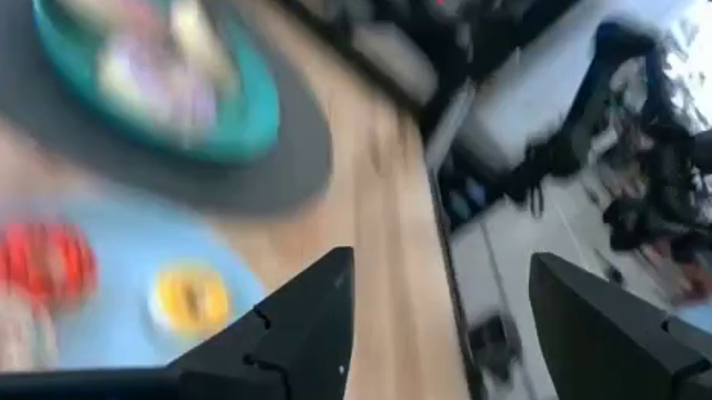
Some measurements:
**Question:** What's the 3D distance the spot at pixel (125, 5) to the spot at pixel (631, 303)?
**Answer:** 14.5 inches

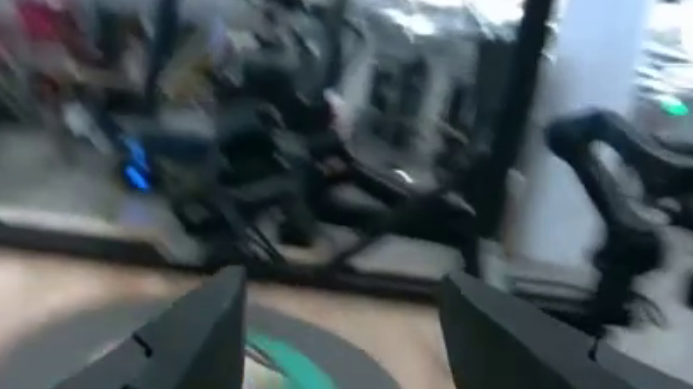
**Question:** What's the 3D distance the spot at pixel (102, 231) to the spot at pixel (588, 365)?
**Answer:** 25.3 inches

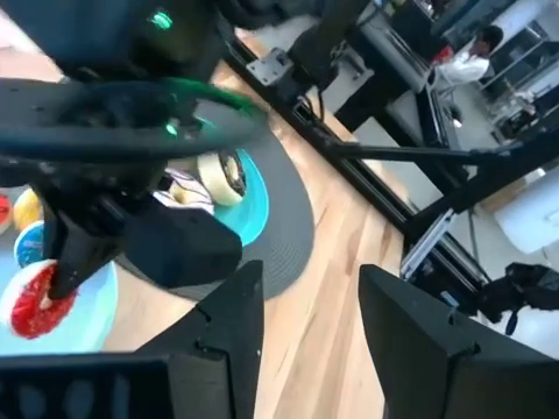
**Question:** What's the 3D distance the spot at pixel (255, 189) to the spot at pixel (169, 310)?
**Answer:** 8.0 inches

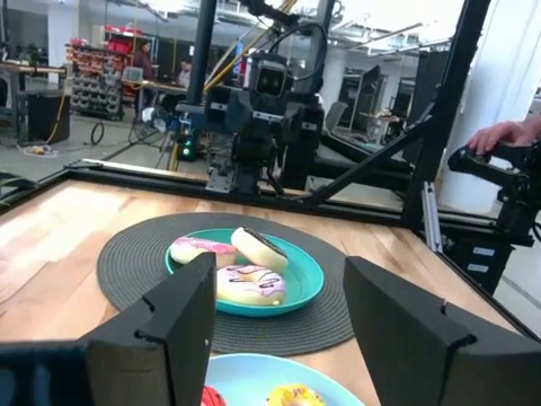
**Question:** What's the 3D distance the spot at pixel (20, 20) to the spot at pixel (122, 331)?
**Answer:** 170.9 inches

